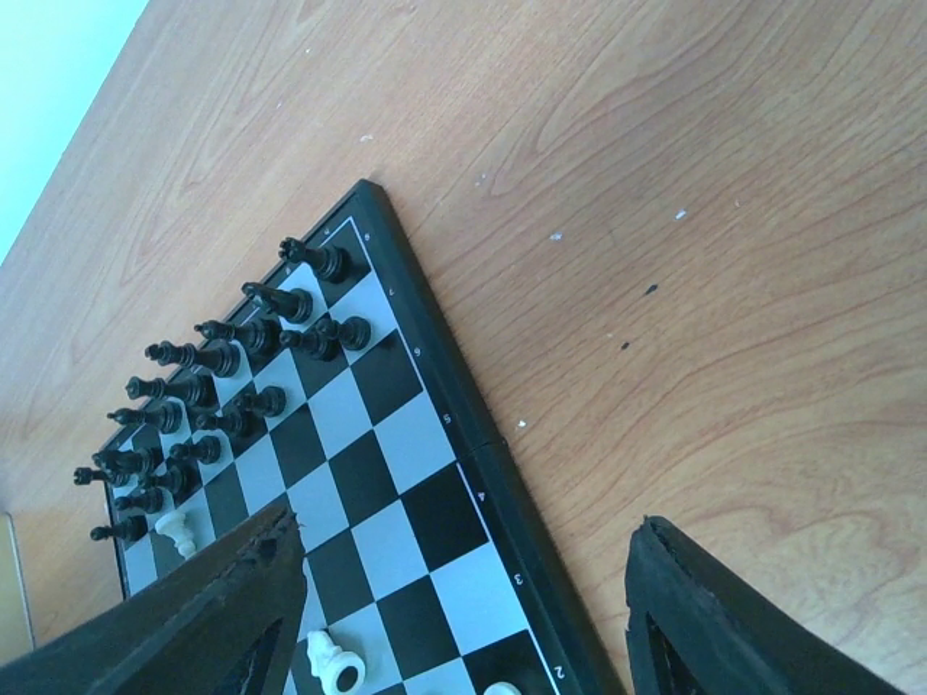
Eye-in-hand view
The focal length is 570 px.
The distance from the camera to the board at 436,575 is 8.6 in.
Your fingertips get to the white pawn at 339,669 if you move the hand 2.0 in to the left, 5.7 in down and 2.6 in forward.
For the TCP to aim directly at the board at 436,575, the required in-plane correction is 0.5 in to the left and 4.2 in down.
